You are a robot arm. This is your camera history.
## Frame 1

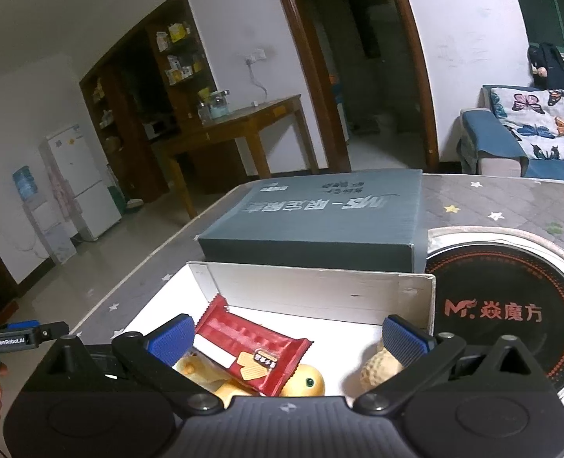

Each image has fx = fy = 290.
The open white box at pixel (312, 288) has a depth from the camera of 27.6 centimetres.
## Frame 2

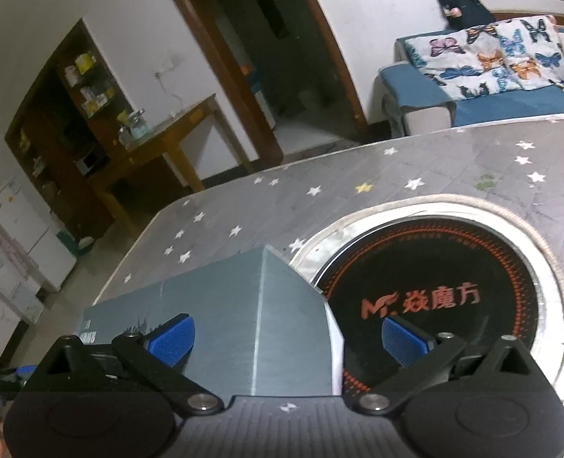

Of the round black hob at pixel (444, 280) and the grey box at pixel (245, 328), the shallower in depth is the grey box.
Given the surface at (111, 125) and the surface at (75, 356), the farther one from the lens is the surface at (111, 125).
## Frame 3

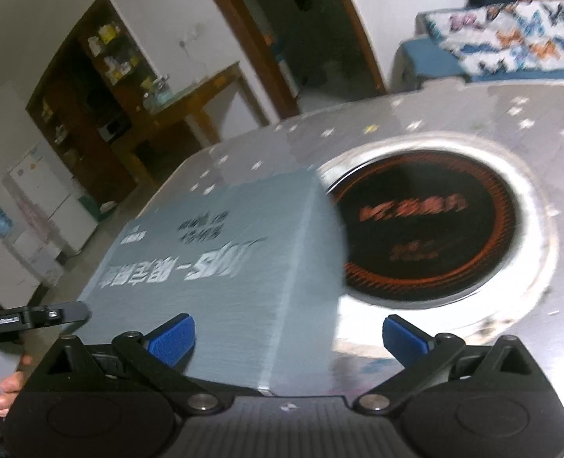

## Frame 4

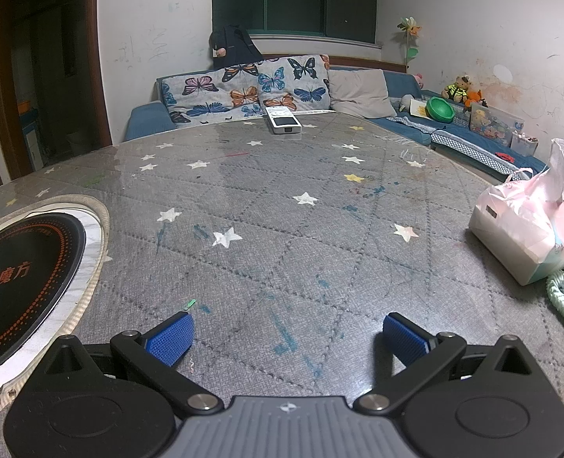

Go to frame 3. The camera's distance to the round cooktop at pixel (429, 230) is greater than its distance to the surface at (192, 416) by 20.4 centimetres.
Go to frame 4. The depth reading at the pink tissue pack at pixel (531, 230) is 15.9 centimetres.
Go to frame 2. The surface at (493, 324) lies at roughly 18.5 centimetres from the camera.
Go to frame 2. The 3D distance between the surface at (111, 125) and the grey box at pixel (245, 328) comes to 312.3 centimetres.
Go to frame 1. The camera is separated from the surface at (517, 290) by 23.6 centimetres.
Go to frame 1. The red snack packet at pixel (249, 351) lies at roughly 19.1 centimetres from the camera.
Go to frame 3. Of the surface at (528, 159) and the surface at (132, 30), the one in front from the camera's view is the surface at (528, 159).
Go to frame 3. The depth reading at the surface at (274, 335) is 13.5 centimetres.
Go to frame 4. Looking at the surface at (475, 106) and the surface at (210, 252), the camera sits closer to the surface at (210, 252).
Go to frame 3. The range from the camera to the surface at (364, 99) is 237.5 centimetres.
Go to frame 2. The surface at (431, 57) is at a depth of 130.5 centimetres.
